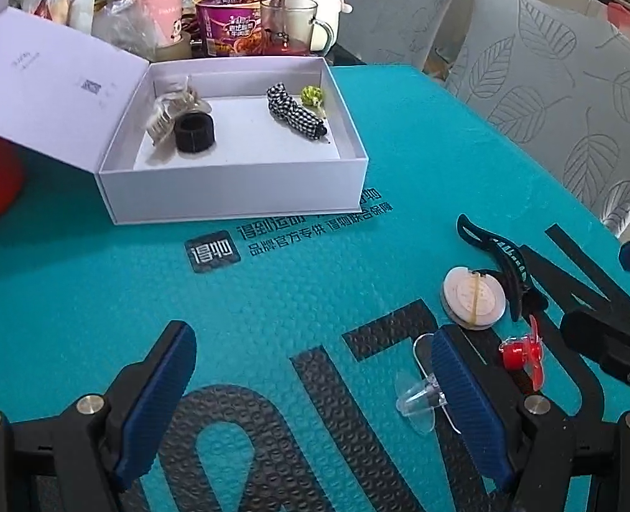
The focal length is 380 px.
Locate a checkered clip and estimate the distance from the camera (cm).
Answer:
(293, 112), 39.3 cm

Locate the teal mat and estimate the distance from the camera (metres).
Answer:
[300,289], 0.281 metres

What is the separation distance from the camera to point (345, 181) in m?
0.310

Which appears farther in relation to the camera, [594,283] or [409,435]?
[594,283]

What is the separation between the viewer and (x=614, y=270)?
305 mm

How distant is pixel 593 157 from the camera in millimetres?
445

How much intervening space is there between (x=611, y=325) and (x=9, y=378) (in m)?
0.348

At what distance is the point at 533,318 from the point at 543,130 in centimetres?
38.7

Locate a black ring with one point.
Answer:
(194,132)

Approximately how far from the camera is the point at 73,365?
0.220 m

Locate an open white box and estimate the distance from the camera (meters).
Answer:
(237, 177), 0.289 meters

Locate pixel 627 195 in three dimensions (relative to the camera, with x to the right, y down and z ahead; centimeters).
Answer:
(45.5, -7.5, 41.2)

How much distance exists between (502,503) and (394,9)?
36.33 inches

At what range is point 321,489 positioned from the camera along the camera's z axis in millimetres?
192

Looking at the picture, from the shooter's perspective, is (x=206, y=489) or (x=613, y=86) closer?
(x=206, y=489)

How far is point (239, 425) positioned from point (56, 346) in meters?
0.146

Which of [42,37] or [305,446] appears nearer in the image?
[305,446]

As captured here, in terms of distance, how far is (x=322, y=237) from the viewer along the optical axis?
1.035ft

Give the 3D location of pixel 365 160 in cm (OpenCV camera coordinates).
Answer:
(4.1, -7.6, 29.7)

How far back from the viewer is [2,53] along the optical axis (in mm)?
242

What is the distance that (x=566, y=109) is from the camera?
466 millimetres
